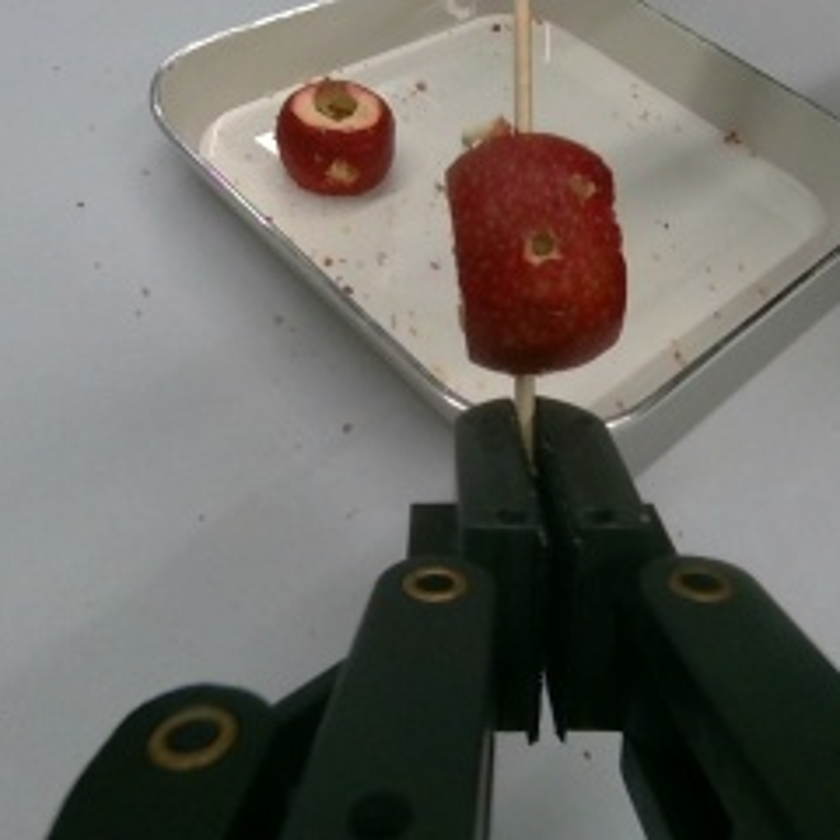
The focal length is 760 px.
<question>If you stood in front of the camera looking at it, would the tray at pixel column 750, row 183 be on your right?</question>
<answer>no</answer>
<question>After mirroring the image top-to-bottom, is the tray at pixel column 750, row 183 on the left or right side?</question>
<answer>right</answer>
